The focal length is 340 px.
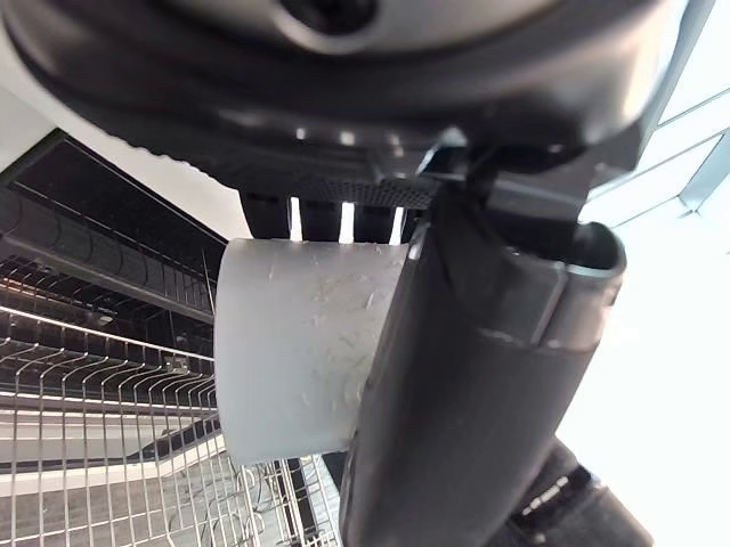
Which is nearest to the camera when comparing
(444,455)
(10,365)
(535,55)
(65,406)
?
(535,55)

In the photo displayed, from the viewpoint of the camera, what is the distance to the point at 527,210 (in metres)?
0.057

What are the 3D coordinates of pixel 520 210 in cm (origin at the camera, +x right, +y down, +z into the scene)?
(2.3, -1.3, 5.7)

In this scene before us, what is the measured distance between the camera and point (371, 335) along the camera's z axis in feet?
0.321

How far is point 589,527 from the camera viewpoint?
0.418 feet

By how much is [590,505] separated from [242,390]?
0.132 m

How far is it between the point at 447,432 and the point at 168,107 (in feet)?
0.223

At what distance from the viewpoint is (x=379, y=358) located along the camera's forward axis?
0.074 m

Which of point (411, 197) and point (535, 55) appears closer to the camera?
point (535, 55)

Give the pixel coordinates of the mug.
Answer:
(297,353)

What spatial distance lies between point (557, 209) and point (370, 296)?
0.058 meters

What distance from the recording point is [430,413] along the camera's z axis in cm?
6.2

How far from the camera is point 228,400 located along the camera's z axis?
9.6 cm

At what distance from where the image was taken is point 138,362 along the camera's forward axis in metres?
0.349

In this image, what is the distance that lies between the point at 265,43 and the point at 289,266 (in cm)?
6.8

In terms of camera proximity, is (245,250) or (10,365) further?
(10,365)

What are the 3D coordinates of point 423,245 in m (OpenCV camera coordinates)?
(0.007, -0.007, 0.061)

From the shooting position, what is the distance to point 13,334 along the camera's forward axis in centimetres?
26.3
